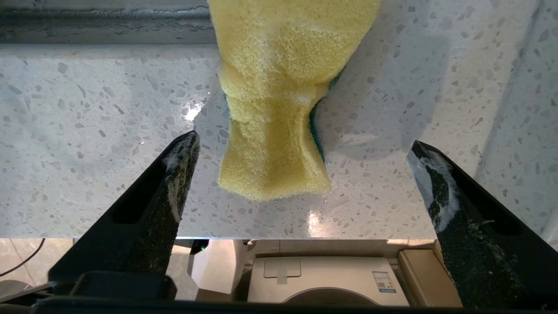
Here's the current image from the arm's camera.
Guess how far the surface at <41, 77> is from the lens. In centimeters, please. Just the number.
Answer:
12.2
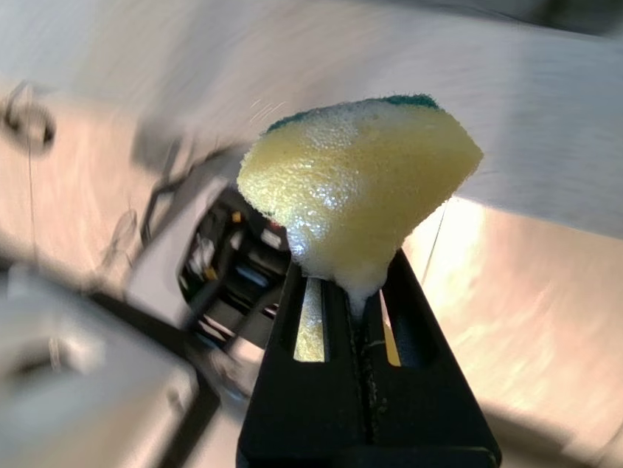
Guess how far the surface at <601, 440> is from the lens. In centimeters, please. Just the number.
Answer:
117.2
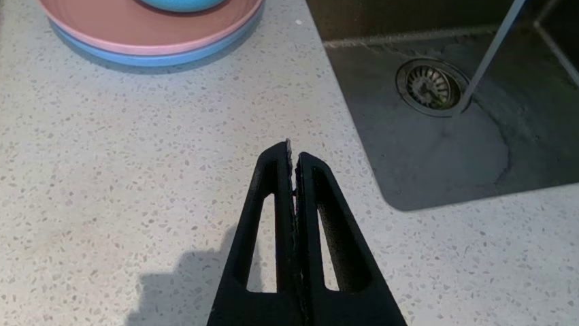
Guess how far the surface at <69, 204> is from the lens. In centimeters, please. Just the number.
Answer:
26.1
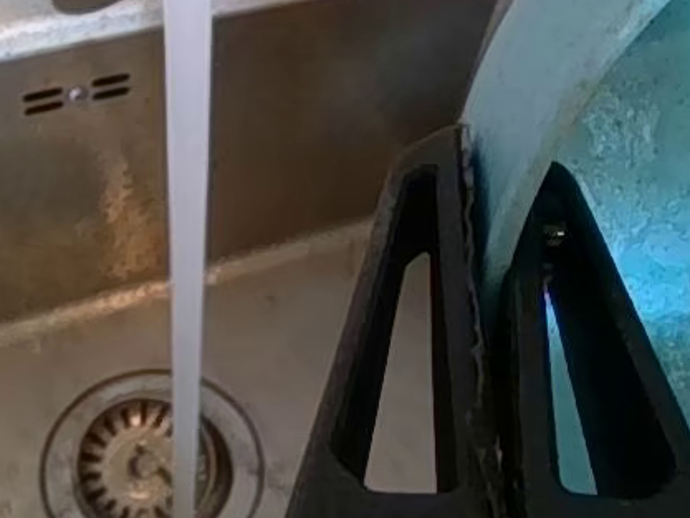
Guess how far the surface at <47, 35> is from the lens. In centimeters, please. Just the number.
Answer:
45.6
